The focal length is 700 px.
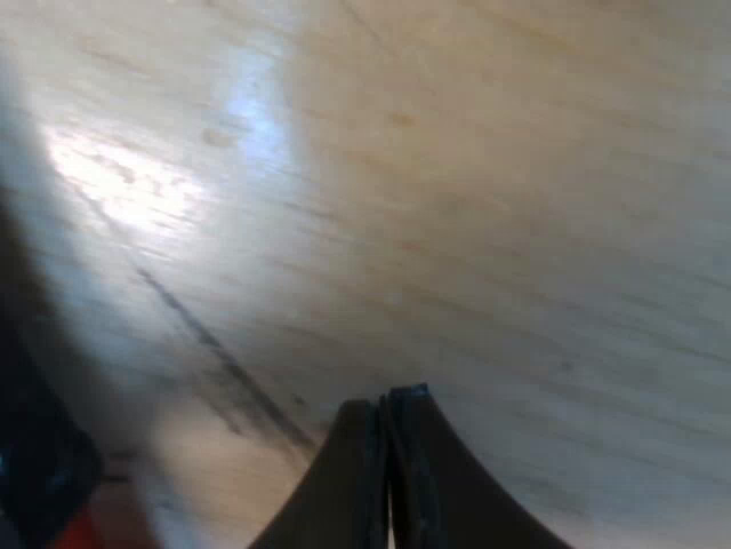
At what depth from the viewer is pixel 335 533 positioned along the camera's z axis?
0.074 meters

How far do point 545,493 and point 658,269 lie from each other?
4.7 cm

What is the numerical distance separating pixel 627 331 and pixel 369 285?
0.147 feet

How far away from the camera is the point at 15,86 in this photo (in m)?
0.109

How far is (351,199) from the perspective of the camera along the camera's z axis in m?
0.114

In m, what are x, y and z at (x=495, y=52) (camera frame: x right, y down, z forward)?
(0.018, -0.035, 0.106)

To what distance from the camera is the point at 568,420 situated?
0.126m

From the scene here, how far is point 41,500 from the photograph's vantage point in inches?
4.25

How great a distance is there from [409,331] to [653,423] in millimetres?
47

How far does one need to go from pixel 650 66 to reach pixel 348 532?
80 mm

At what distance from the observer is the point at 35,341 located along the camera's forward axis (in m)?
0.124

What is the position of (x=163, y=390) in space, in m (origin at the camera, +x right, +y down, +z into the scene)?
(-0.038, 0.019, 0.127)

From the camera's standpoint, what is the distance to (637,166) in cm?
11.1

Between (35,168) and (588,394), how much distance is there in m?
0.101

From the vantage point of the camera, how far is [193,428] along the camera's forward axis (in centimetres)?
12.9

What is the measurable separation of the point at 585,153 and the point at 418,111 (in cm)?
2.7

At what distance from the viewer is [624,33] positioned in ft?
0.343

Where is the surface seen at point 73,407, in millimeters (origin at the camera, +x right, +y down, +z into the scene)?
(-55, 22, 128)
